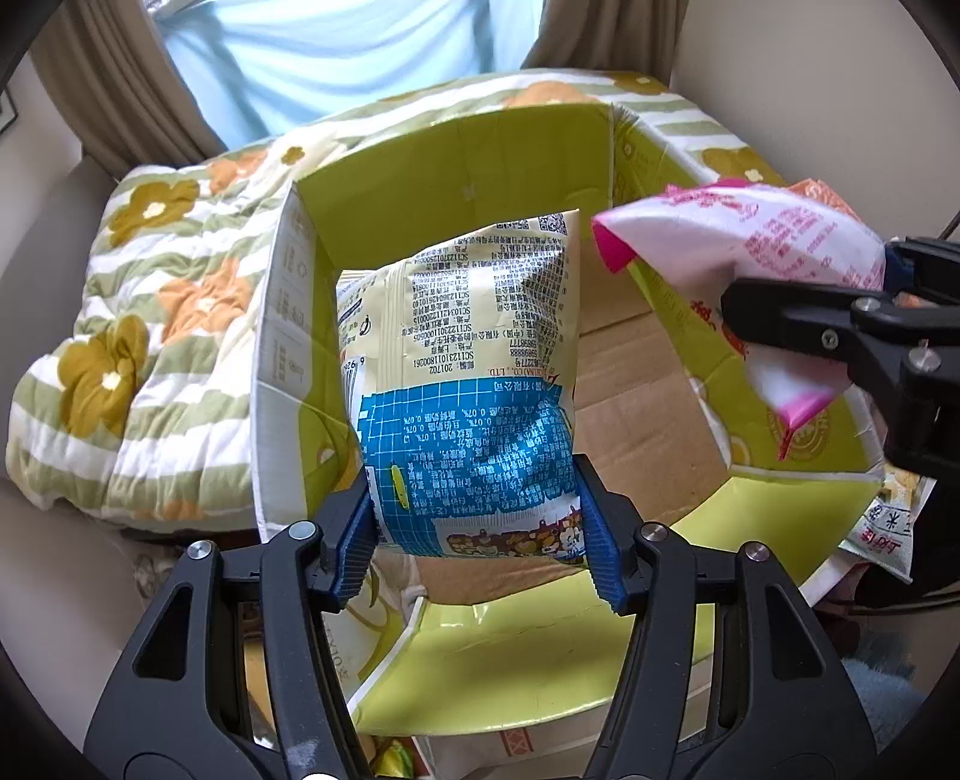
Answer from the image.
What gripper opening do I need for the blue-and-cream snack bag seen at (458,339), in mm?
67 mm
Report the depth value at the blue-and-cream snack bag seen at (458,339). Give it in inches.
3.7 in
